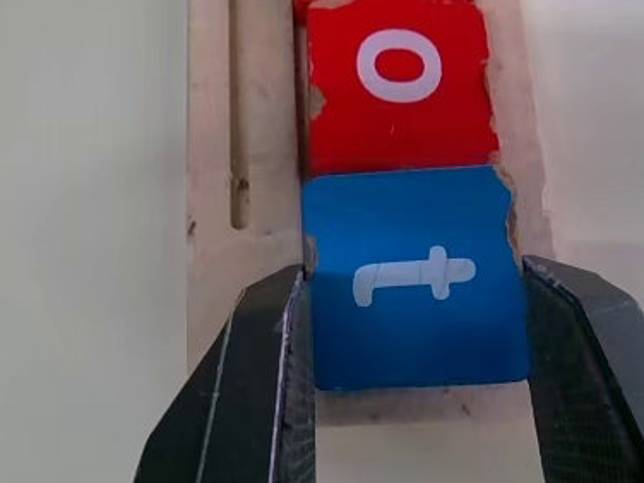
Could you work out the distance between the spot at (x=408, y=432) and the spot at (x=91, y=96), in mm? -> approx 78 millimetres
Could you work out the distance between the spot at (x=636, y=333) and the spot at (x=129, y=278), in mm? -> approx 77 millimetres
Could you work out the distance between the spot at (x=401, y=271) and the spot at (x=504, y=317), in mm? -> approx 16 millimetres
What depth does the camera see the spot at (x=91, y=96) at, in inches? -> The depth is 4.7 inches.
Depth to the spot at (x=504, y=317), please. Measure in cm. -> It's 9.5 centimetres away.
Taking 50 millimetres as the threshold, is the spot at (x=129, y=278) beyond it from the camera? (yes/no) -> yes
